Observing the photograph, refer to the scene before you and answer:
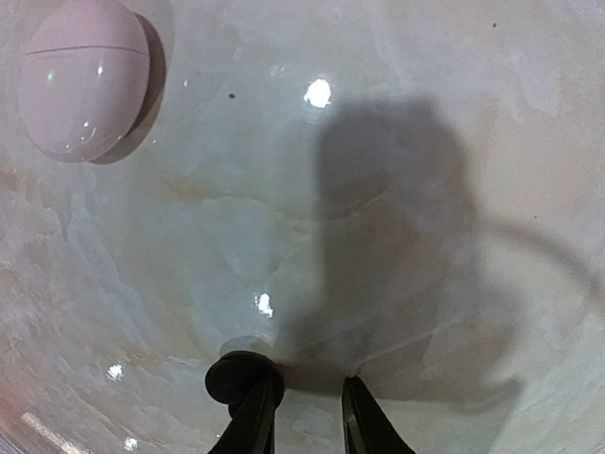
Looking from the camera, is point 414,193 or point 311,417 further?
point 311,417

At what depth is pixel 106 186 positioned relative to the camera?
91 millimetres

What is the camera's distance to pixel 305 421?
103mm

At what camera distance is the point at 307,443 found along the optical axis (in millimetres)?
107

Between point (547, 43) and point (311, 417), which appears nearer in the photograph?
point (547, 43)

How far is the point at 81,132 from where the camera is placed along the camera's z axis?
0.069 metres

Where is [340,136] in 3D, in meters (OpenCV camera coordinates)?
(0.009, -0.022, 0.077)

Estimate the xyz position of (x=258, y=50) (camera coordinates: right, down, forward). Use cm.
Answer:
(-1.2, -4.5, 7.4)

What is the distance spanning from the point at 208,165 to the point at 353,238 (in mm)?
43

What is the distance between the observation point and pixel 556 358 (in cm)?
8.3

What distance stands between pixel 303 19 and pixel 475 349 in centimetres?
10.7

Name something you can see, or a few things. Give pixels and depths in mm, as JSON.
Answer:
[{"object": "closed white case", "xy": [86, 78], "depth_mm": 62}, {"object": "small round black earbud", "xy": [241, 372], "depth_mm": 96}]

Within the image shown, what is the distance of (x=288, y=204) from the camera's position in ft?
0.273

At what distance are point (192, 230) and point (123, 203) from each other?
0.086 feet

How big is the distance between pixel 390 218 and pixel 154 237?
0.228 feet

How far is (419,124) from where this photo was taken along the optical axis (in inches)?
2.89

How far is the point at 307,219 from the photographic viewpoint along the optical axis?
8.4 cm
